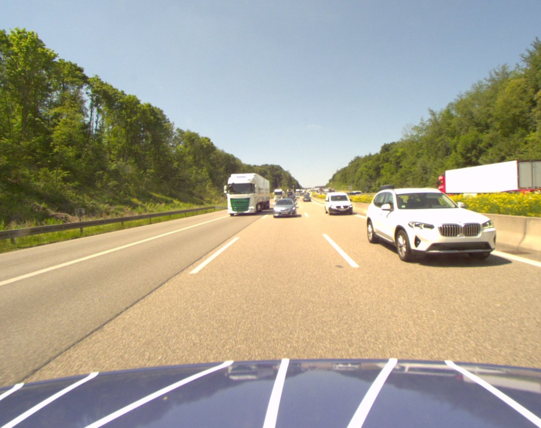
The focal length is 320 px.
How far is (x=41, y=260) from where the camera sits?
1035cm

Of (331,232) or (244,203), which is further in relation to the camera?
(244,203)

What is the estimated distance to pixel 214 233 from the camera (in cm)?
1560

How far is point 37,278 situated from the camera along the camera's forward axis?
782cm

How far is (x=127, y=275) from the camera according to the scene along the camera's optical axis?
760cm

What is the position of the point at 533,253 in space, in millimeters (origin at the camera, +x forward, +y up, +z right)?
(7281, -940, 6223)

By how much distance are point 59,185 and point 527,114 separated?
77067 millimetres

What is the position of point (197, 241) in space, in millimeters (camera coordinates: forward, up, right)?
(13164, -1088, -2922)

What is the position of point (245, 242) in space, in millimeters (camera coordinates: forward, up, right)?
(12100, -1056, -908)

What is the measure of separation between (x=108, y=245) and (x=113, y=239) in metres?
2.42

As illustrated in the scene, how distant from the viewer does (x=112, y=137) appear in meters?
74.6

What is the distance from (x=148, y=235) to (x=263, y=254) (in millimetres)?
9122

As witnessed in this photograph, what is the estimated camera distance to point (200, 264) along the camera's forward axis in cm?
849

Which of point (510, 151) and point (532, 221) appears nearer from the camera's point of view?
point (532, 221)

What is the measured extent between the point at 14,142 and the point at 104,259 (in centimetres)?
4725

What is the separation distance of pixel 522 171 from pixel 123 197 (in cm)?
5594

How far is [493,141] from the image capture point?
5471 cm

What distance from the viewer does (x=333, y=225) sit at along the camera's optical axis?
55.4ft

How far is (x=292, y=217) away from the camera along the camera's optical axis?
81.5 ft

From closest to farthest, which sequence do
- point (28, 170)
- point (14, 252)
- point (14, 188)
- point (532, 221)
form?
1. point (532, 221)
2. point (14, 252)
3. point (14, 188)
4. point (28, 170)

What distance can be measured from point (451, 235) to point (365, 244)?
3.09 m

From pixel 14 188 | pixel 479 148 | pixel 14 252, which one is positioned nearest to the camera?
pixel 14 252

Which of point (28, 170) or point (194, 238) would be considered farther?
point (28, 170)
